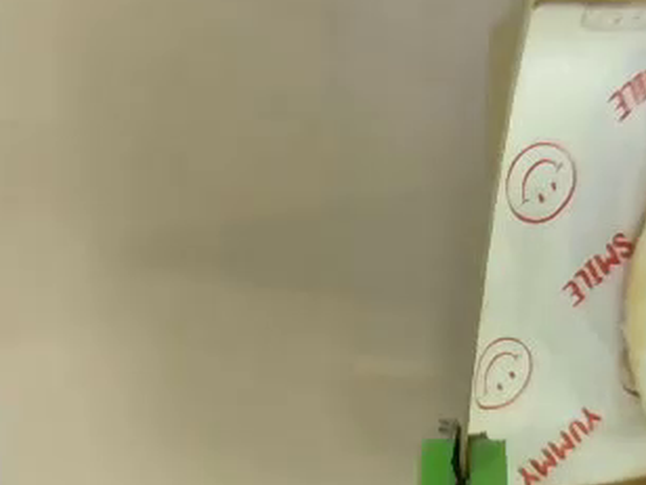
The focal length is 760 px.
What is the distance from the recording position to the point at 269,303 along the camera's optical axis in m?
0.296

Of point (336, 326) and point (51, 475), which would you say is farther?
point (51, 475)

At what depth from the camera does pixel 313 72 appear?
0.265 metres

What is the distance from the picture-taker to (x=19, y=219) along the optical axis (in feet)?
1.025

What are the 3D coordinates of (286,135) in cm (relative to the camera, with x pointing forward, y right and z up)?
(27.4, -1.4, 3.9)

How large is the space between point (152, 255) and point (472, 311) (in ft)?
0.421

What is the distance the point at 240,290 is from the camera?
297mm

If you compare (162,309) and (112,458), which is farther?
(112,458)

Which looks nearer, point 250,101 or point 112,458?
point 250,101

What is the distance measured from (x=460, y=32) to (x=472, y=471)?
0.549 ft

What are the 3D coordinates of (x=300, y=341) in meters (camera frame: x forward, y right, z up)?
(0.298, -0.009, -0.038)

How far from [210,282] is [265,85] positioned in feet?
0.264

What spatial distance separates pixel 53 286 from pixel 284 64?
14.1 cm

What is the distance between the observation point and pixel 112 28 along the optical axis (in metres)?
0.278

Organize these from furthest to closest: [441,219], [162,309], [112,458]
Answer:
[112,458] > [162,309] > [441,219]

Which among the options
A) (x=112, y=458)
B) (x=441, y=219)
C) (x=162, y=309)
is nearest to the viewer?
(x=441, y=219)

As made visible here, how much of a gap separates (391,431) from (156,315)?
107 millimetres

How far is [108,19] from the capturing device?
0.909 feet

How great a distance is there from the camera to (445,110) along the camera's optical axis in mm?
258

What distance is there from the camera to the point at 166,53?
27.6 cm

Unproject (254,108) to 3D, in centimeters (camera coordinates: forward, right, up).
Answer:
(27.4, -2.5, 4.9)

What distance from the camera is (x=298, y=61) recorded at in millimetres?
265

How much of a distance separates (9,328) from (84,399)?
0.048 m
